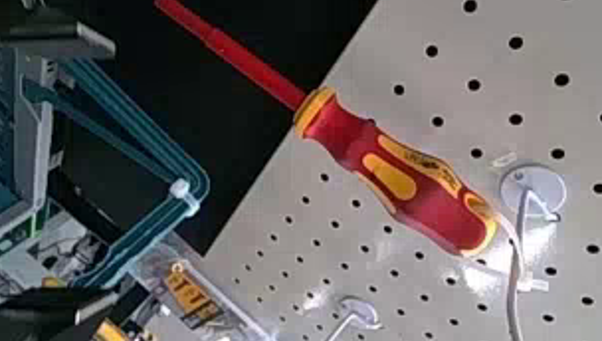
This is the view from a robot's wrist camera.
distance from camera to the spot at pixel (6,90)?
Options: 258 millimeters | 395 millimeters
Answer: 258 millimeters
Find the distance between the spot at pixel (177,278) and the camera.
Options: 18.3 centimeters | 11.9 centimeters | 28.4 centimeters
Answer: 28.4 centimeters
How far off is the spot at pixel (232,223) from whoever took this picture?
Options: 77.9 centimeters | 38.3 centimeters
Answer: 38.3 centimeters
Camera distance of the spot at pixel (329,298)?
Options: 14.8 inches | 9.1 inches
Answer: 14.8 inches
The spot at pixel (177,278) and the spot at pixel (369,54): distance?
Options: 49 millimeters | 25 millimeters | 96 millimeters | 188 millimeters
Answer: 188 millimeters
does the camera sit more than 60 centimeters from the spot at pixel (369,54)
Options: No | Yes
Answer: No
